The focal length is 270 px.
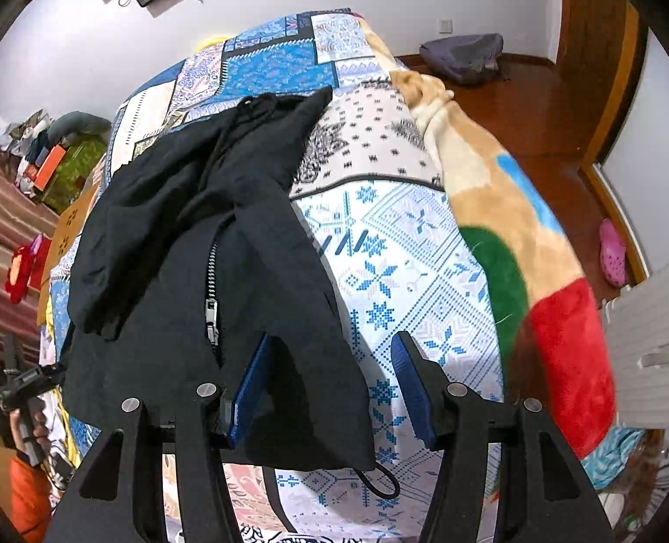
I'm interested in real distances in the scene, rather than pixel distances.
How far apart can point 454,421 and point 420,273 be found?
9.3 centimetres

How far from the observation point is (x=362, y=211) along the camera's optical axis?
16.4 centimetres

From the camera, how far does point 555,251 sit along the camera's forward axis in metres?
0.14

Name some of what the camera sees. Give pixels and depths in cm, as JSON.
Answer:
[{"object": "bed", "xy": [402, 254], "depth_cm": 14.9}, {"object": "zipper", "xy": [212, 306], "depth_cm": 14.7}]

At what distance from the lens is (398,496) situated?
0.339ft

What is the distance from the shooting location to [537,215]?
154mm

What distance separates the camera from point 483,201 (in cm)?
16.0

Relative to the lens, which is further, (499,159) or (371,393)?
(499,159)

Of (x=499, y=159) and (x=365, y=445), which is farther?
(x=499, y=159)

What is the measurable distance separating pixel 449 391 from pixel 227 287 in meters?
0.13

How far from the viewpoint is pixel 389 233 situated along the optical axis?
0.15m

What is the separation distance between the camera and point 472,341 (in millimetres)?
125

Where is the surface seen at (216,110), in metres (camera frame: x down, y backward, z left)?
(-0.259, -0.343, 0.187)

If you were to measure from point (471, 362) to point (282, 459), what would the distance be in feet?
0.35

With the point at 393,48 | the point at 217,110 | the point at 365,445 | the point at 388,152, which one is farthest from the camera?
the point at 393,48

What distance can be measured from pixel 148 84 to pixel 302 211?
0.79 m

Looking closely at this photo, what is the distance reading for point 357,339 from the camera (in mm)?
139

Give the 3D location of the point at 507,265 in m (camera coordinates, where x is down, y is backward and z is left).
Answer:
(-0.003, -0.138, -0.104)
